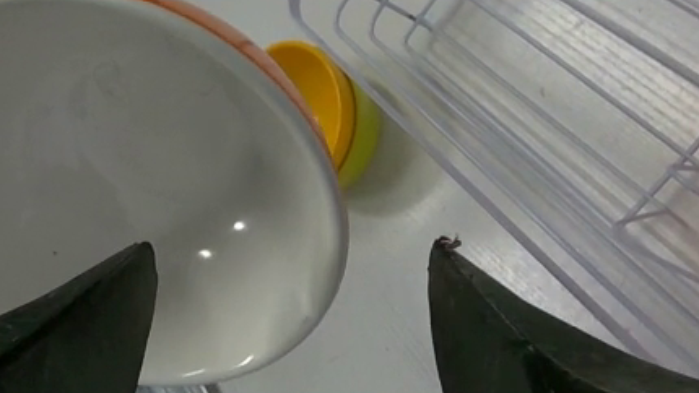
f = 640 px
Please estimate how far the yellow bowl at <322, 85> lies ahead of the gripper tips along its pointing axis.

The forward offset of the yellow bowl at <322, 85> from the gripper's fingertips along the approach axis is 0.262 meters.

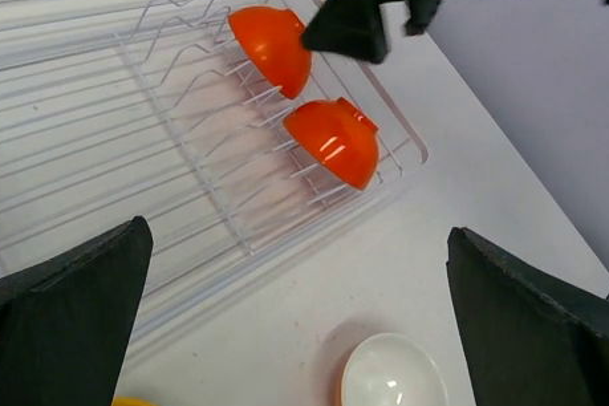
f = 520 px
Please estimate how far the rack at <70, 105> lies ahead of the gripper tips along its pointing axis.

The forward offset of the rack at <70, 105> from the gripper's fingertips along the approach axis is 0.283 meters.

